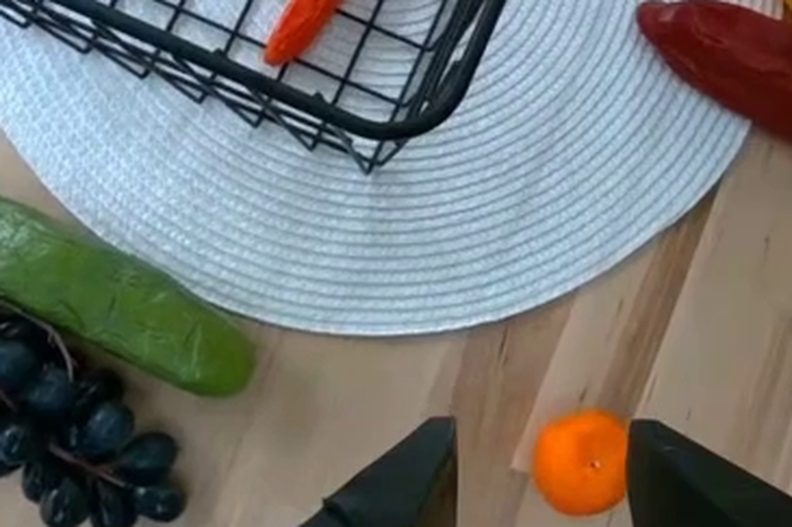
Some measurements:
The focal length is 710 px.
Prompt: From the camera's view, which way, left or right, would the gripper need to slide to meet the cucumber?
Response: left

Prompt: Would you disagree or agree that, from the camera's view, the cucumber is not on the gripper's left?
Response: disagree

